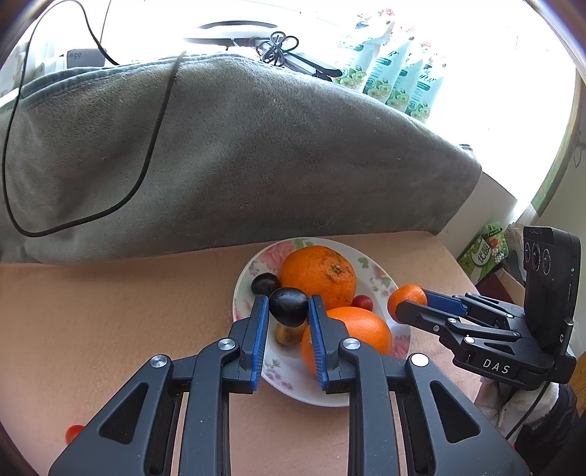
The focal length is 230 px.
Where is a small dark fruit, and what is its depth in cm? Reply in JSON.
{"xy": [265, 283], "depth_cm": 18.9}
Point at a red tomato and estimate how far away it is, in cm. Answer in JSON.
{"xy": [363, 301], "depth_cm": 21.6}
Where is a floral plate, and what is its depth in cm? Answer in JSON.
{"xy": [285, 371], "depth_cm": 15.6}
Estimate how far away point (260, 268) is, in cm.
21.5
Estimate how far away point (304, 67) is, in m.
0.177
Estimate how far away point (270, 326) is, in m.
0.190
